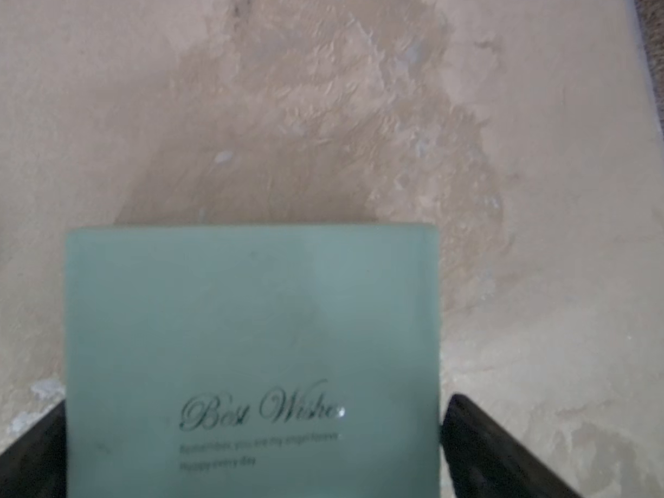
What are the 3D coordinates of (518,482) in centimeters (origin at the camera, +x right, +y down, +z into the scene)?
(3.4, 4.1, 8.2)

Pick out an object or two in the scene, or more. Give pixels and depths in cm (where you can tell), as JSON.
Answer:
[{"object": "mint-green box", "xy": [251, 325]}, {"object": "beige floor", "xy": [311, 65], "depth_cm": 12.4}]

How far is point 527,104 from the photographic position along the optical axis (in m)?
0.151

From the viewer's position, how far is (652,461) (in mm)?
180

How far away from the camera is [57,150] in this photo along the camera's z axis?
0.101 metres

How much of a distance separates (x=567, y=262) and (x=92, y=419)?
16.8 centimetres

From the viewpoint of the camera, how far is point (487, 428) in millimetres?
93

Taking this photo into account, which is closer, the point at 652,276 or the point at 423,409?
the point at 423,409

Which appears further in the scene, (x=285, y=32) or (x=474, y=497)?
(x=285, y=32)

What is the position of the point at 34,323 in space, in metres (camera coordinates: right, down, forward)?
(-0.095, 0.023, 0.103)

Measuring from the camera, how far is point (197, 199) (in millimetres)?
116

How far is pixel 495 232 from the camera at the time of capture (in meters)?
0.151

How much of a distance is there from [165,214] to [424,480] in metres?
0.099

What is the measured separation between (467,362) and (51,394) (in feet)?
0.482

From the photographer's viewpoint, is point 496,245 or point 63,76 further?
point 496,245

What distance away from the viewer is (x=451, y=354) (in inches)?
5.92

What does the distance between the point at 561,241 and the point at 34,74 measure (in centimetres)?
19.6

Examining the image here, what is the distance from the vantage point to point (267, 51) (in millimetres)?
119
